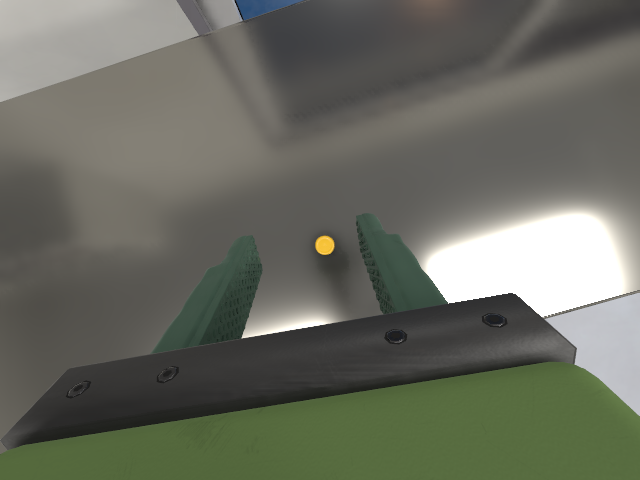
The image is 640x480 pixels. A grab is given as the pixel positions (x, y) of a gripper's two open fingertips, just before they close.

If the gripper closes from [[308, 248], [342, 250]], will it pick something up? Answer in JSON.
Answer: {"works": true}

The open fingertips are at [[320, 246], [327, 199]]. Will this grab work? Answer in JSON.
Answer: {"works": false, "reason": "finger_hits_object"}

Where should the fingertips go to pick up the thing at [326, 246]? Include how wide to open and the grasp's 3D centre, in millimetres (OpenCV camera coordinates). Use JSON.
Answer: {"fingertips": [[322, 261], [328, 228]], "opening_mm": 52, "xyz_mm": [9, 8, 505]}

